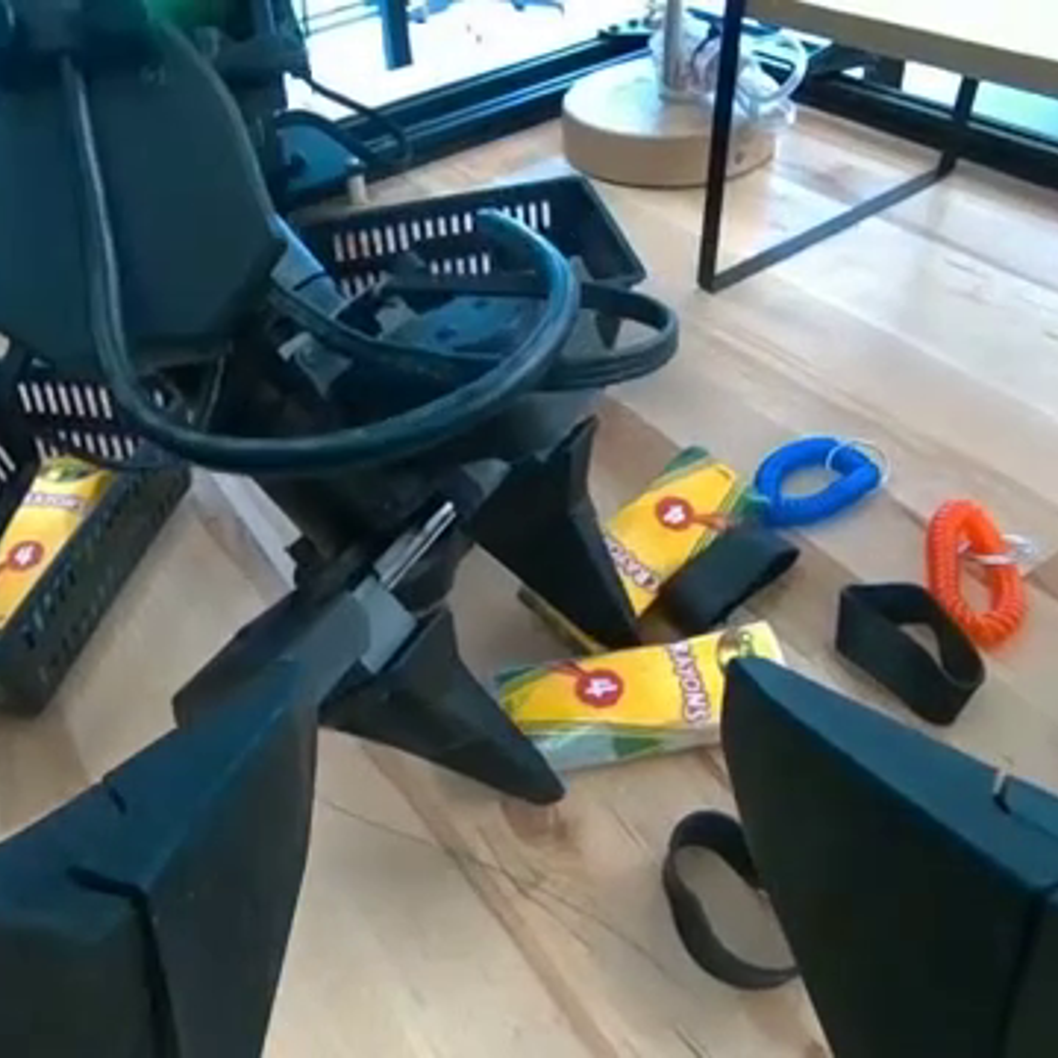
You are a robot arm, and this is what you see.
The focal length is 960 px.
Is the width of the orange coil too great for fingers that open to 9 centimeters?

no

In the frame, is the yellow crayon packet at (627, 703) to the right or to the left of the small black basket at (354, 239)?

right

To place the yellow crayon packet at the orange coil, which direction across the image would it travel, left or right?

right

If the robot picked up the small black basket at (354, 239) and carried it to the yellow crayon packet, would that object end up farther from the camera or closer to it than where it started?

closer

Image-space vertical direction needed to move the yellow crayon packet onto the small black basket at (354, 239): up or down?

up

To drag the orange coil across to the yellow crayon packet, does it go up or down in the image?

down

